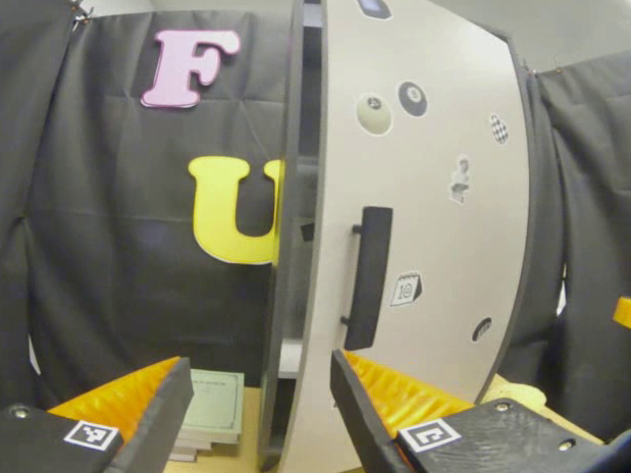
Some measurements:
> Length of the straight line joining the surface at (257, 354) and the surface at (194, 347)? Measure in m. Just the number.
0.185
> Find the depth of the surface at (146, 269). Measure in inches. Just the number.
31.9
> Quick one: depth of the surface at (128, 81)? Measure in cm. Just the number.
77.7
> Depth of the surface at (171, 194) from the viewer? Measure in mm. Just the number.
821
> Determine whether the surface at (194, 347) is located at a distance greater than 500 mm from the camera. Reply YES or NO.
YES
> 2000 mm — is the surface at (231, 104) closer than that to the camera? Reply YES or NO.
YES
